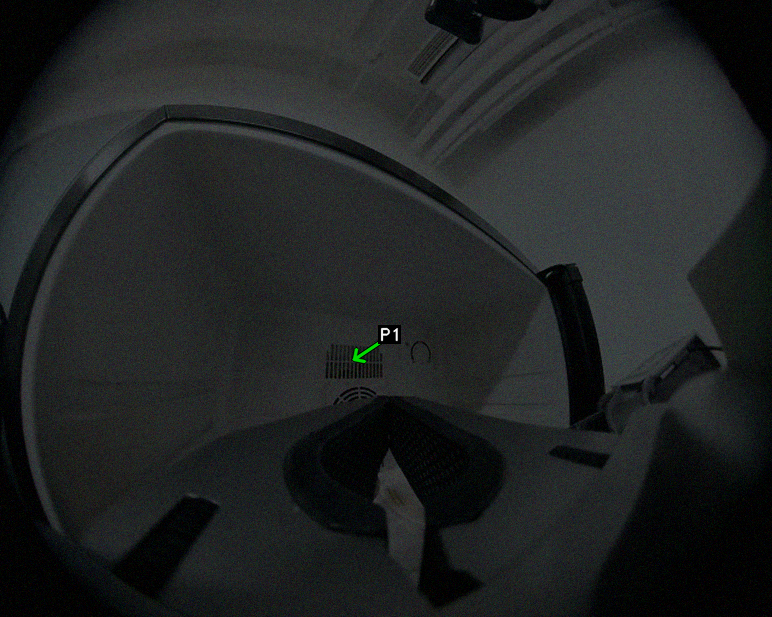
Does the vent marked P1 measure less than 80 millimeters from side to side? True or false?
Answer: true
